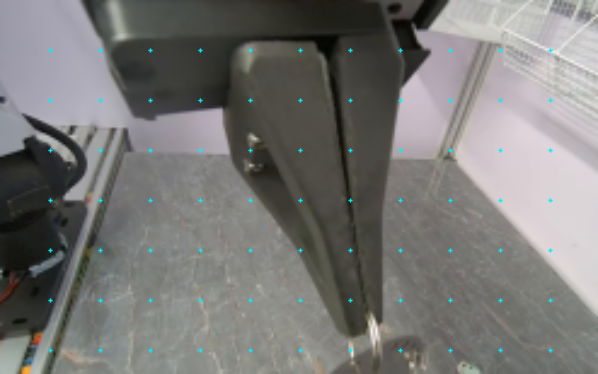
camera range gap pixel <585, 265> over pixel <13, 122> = 12.7 cm
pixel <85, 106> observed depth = 72.0 cm
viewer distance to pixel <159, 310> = 42.4 cm
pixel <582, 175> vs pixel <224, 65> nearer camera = pixel <224, 65>
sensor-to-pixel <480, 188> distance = 74.9 cm
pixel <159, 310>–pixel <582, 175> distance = 67.6 cm
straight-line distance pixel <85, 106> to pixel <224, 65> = 72.6 cm
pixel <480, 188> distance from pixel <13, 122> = 78.2 cm
